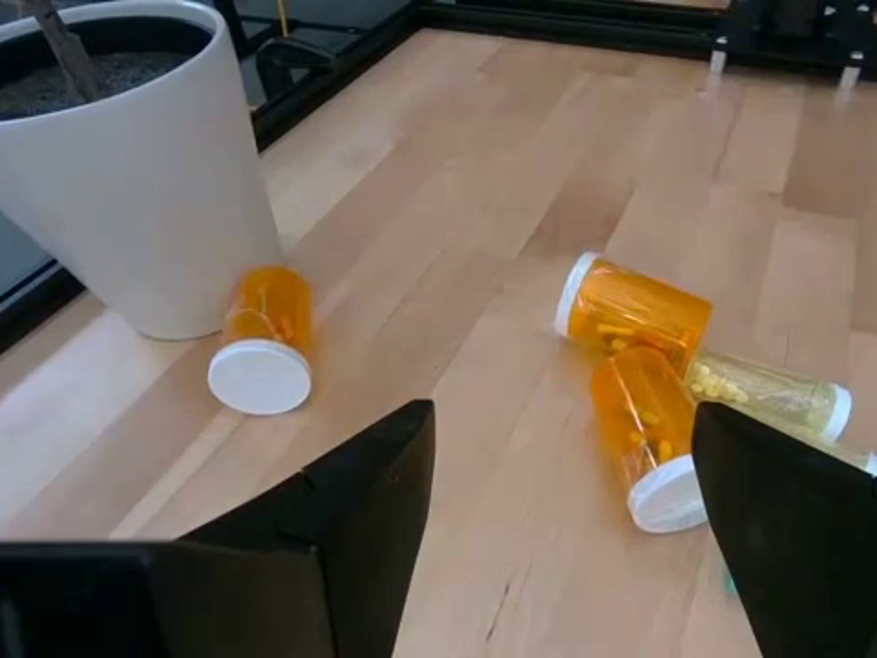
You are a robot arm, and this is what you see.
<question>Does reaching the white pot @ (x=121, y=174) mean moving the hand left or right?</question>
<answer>Left</answer>
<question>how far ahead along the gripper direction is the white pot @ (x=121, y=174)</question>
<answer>Approximately 0.158 m</answer>
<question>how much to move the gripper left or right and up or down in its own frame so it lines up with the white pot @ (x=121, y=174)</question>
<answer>0.174 m to the left; 0.035 m up</answer>
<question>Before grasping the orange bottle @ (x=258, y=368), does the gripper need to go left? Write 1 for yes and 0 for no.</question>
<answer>1</answer>
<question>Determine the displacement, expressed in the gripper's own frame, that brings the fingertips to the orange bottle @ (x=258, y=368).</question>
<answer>0.127 m to the left; 0.052 m down; 0.154 m forward</answer>
